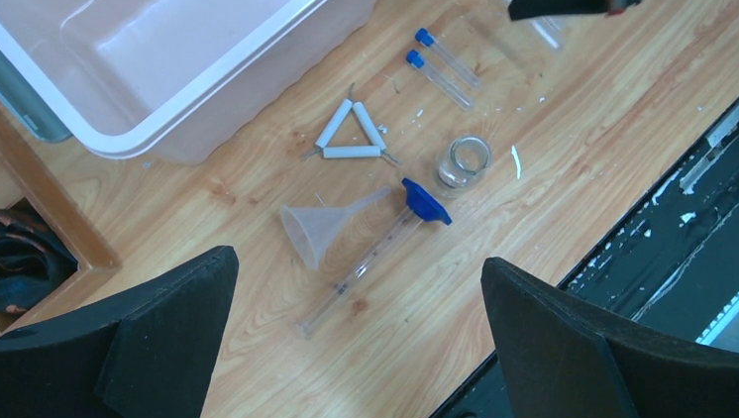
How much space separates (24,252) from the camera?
0.338 m

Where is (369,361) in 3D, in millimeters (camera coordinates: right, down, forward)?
(-1, 140, 393)

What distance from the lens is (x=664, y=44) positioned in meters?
0.452

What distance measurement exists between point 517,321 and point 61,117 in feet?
0.963

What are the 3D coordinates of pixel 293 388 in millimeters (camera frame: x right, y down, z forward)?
(-69, 163, 386)

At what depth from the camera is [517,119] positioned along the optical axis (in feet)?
1.419

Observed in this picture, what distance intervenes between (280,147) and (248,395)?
0.233m

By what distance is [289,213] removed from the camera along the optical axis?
1.237 feet

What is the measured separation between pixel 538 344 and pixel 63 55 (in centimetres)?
41.3

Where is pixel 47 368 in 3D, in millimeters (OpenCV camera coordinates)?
(-47, 23, 60)

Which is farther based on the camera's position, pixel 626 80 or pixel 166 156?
pixel 626 80

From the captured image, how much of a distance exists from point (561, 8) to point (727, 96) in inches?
10.37

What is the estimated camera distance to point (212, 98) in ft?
0.997

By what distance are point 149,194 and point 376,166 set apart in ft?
0.728

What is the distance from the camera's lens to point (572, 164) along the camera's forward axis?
42.8cm

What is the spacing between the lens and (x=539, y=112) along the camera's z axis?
43.5 centimetres

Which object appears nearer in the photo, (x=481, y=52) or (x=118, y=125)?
(x=118, y=125)

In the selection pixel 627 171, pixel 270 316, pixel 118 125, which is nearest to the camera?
pixel 118 125

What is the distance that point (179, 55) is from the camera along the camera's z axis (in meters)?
0.424

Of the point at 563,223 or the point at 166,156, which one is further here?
the point at 563,223

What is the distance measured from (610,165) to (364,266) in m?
0.266

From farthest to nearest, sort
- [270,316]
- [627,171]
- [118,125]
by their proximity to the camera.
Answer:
[627,171], [270,316], [118,125]

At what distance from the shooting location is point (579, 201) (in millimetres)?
423
